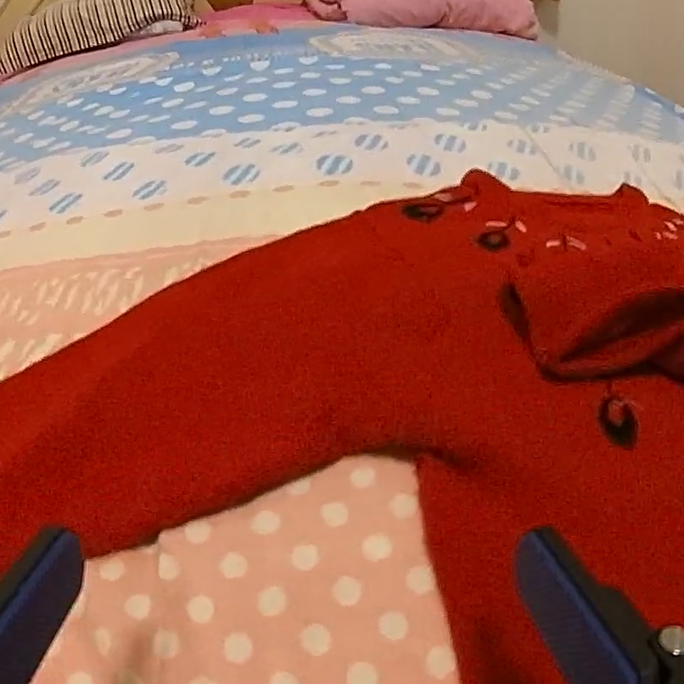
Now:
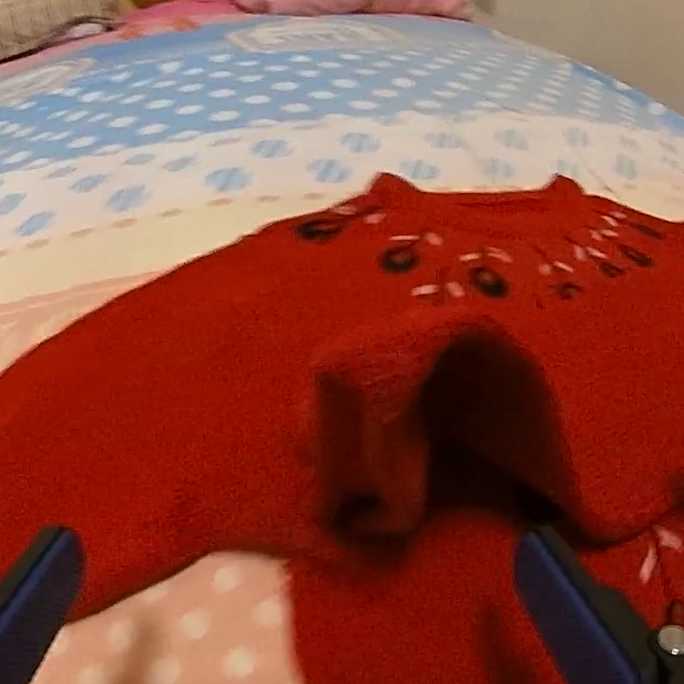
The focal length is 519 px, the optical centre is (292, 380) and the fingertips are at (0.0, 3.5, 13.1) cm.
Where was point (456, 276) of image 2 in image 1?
[540, 258]
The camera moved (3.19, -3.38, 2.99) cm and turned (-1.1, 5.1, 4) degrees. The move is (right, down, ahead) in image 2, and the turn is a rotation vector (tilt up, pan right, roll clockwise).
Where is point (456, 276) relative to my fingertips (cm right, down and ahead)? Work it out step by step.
Match in image 1: (540, 258)
Lens distortion: too large to triangulate
Depth by eye ≈ 26.4 cm
Right of the camera ≈ 8.8 cm
Down from the camera ≈ -5.6 cm
From the fingertips = (right, down, depth) - fingertips = (8.8, -5.6, 26.4) - (0.0, 3.5, 13.1) = (8.8, -9.1, 13.3) cm
Would the fingertips close on that exact spot? no
